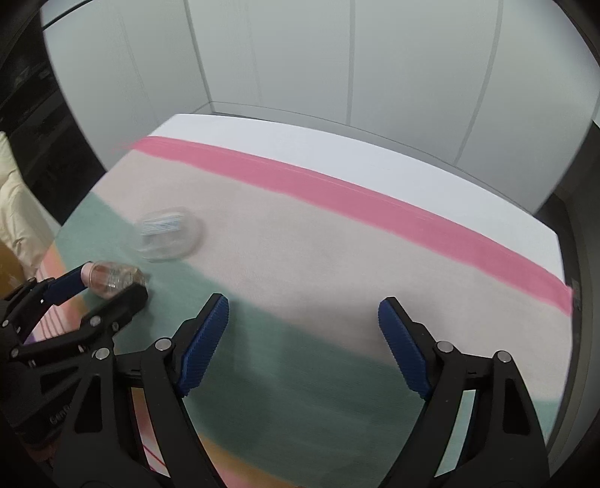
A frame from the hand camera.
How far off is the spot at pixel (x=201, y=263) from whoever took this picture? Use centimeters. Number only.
14.0
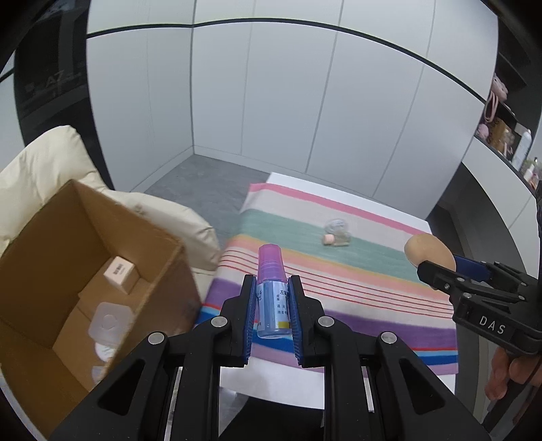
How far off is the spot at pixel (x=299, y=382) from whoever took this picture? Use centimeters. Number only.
24.2
